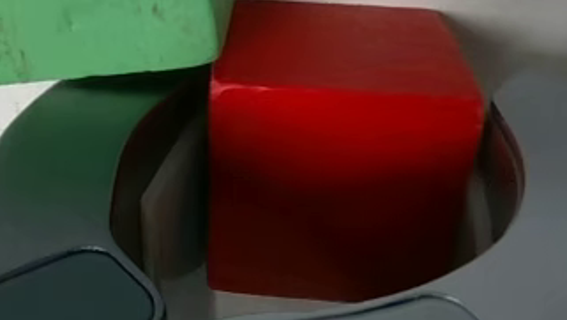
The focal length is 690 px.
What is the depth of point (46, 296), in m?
0.072
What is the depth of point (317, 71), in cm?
10.1
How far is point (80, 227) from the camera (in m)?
0.079
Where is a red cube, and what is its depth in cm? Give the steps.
Pixel: (348, 105)
Edge pixels: (210, 145), (473, 159)
Size in pixels = √((473 − 210)² + (159 − 145)²) = 263 px
Physical size ≈ 3.7 cm
Distance from the camera = focal length × physical size ÷ size in pixels = 690 × 3.7 ÷ 263 = 9.7 cm
